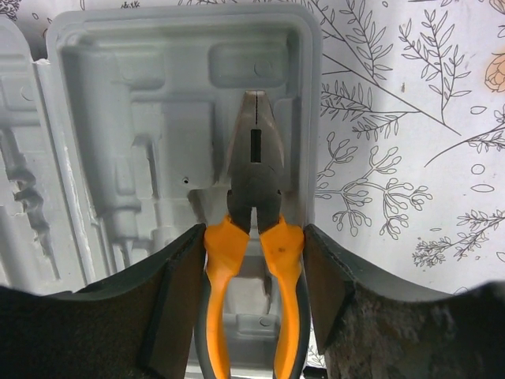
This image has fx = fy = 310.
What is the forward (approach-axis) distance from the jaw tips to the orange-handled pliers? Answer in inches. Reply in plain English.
About 0.5 inches.
